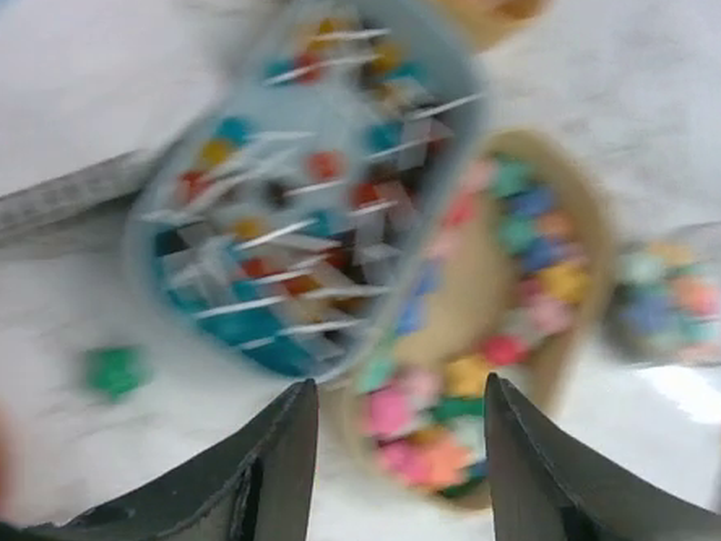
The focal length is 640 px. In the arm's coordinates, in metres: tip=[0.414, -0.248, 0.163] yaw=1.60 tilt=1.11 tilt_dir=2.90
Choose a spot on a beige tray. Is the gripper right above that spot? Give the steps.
Beige tray: at (468, 306)
Going straight down, the gripper lands at: (241, 406)
Error right in the picture ≈ 0.117 m
Error up in the picture ≈ 0.054 m
Picture right, in the arm's axes = (cos(yaw), sin(yaw)) = (cos(1.60), sin(1.60)) = (-0.029, 1.000)
Picture up, in the arm's axes = (-sin(yaw), cos(yaw)) = (-1.000, -0.029)
Move = error right × picture right + error up × picture up = 0.117 × (-0.029, 1.000) + 0.054 × (-1.000, -0.029) = (-0.057, 0.115) m
Target = tip + move = (0.414, -0.248) + (-0.057, 0.115) = (0.357, -0.133) m
Distance to move = √((-0.057)² + 0.115²) = 0.128 m
Lined up (within 0.02 m)? 0.128 ≥ 0.02, so no
